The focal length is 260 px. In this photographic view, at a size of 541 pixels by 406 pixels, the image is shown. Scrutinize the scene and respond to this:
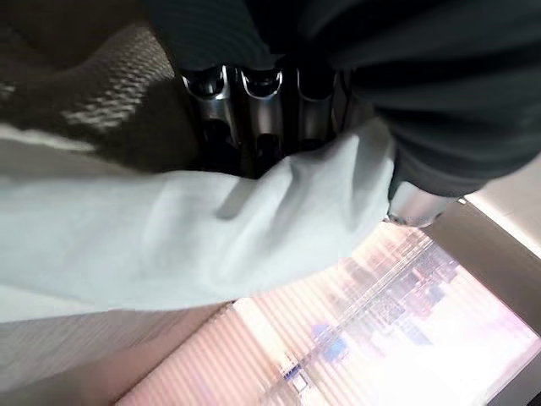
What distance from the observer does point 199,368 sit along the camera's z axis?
139.4cm

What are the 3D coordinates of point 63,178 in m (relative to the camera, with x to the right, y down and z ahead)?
(-0.057, -0.011, 0.071)

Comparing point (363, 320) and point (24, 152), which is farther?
point (363, 320)

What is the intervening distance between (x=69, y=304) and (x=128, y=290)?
4.2cm

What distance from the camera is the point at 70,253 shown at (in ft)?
0.246

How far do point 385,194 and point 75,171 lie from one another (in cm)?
9.0

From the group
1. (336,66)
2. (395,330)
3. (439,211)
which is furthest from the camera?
(395,330)

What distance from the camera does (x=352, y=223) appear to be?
0.268 ft

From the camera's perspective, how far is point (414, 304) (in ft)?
3.701

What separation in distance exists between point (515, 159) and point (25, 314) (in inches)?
6.53

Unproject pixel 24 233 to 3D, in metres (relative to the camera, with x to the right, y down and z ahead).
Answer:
(-0.066, 0.004, 0.070)

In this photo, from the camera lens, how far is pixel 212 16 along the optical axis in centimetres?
6.5

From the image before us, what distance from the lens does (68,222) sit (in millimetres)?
72

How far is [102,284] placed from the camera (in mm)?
80

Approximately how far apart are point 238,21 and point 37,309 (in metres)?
0.123

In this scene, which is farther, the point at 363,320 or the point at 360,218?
the point at 363,320

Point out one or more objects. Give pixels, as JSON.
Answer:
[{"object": "duvet", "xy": [169, 236]}]

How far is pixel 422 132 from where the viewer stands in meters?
0.068
